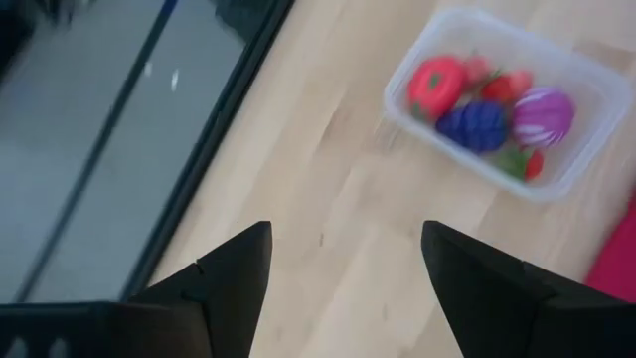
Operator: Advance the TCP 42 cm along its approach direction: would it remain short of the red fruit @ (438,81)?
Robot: No.
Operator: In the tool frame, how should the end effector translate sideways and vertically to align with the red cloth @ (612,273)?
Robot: Right: 24.6 cm / down: 11.5 cm.
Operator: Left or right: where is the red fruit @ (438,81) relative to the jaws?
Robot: Right.
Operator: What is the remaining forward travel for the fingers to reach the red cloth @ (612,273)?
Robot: 14.0 cm.
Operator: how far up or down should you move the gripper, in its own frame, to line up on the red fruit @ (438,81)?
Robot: Up: 4.2 cm.
